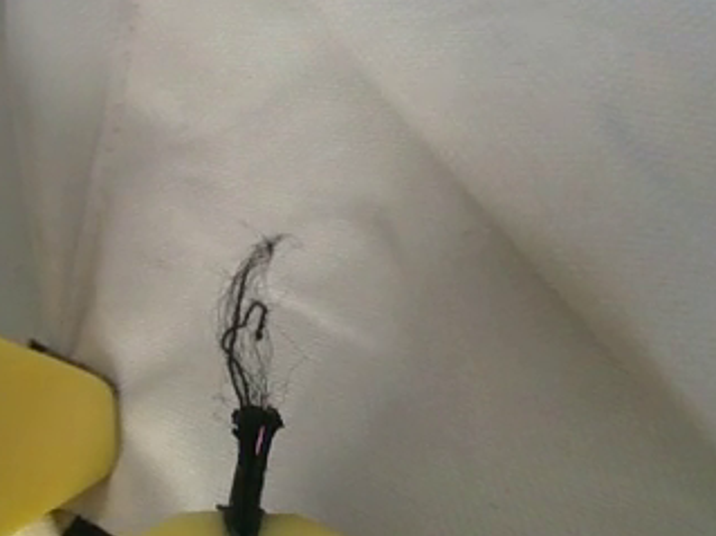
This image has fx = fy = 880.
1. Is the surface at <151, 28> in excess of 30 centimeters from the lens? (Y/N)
N
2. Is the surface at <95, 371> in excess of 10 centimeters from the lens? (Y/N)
Y
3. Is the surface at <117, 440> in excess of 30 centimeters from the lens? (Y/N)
N
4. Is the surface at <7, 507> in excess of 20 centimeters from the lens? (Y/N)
N
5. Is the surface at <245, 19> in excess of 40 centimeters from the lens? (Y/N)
N
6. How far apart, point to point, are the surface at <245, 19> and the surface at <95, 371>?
About 7.2 centimeters apart.
